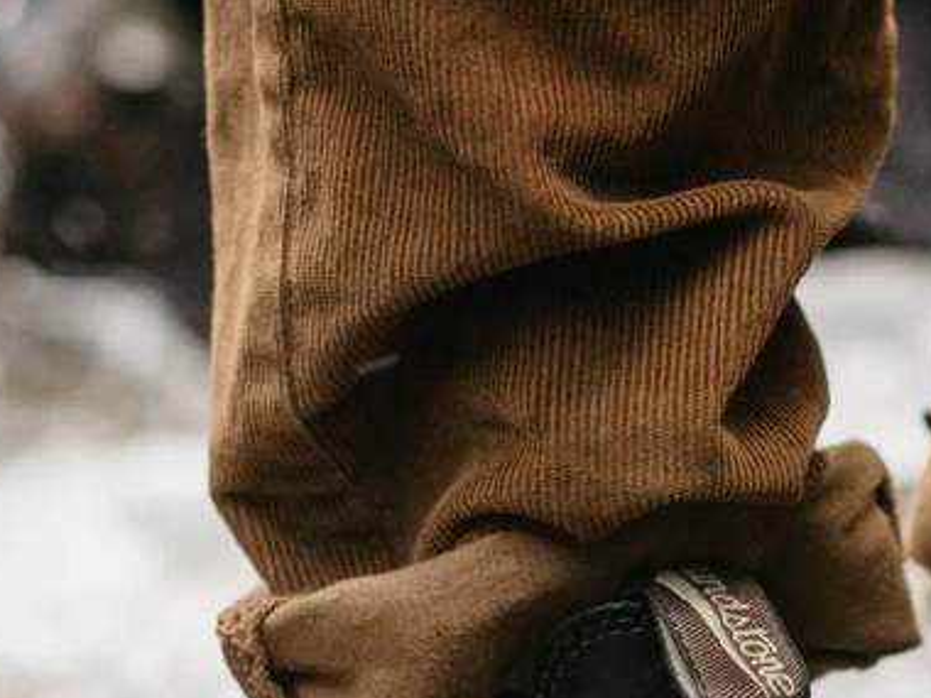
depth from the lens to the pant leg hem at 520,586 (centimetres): 91.5
